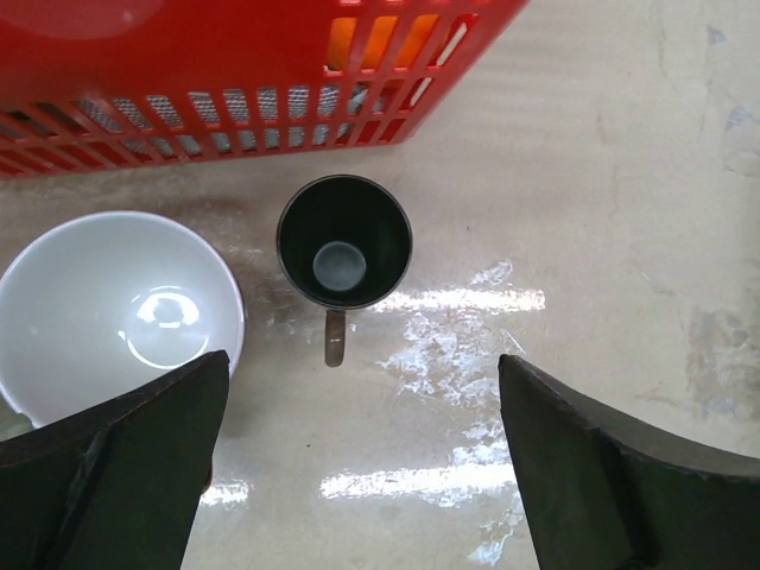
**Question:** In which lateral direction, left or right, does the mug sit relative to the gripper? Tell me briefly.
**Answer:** Left!

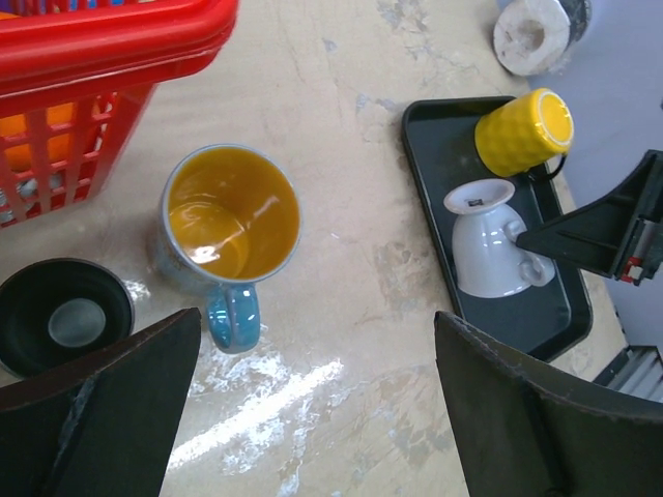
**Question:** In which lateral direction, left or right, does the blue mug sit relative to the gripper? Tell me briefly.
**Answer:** Left!

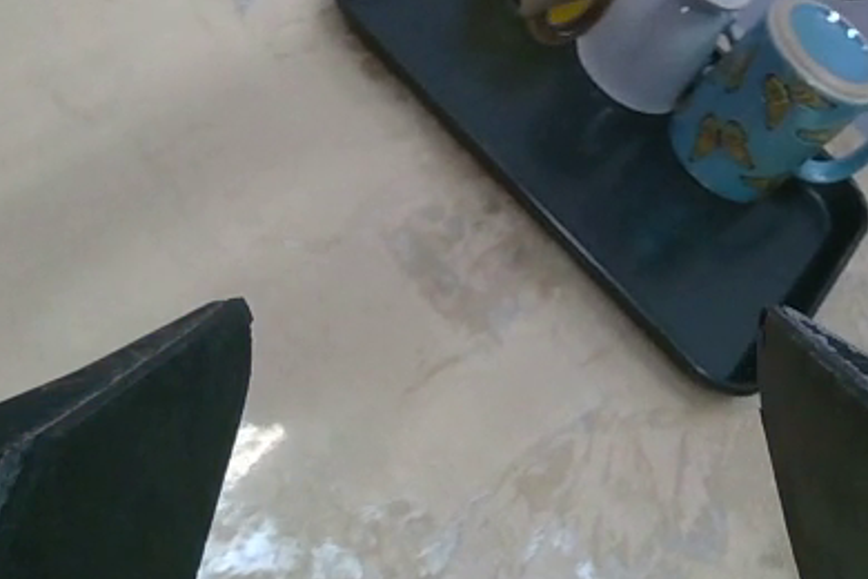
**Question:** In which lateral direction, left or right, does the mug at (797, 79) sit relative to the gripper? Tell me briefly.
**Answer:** Right!

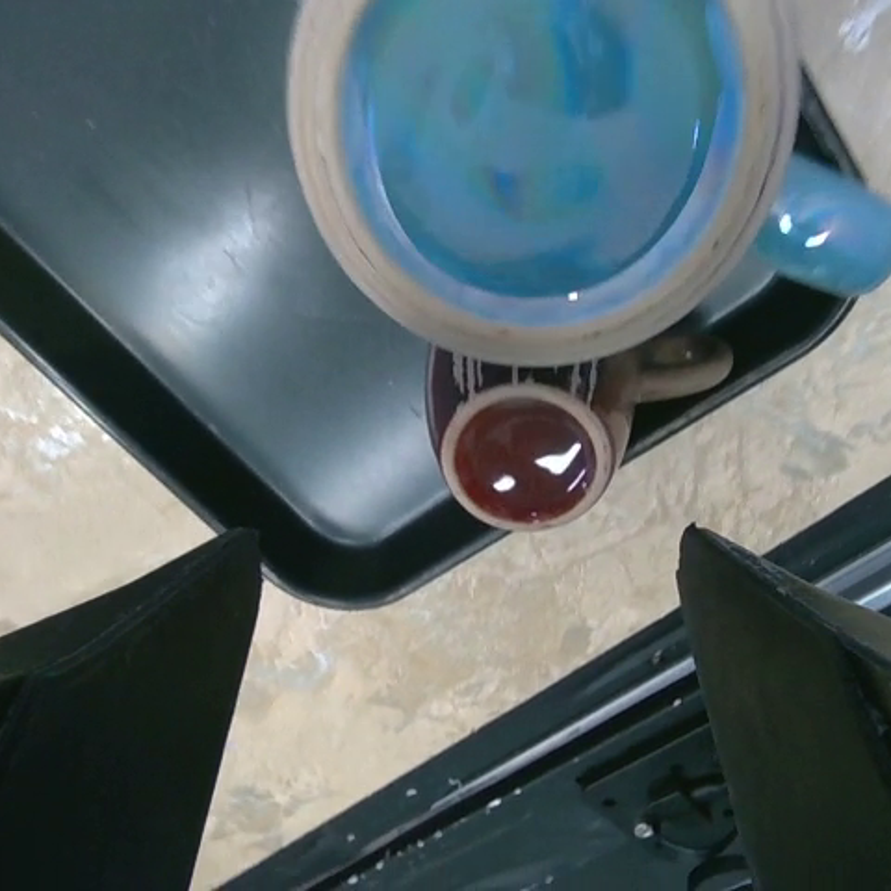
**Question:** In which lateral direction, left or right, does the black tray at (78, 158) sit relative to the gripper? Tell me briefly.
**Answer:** Left!

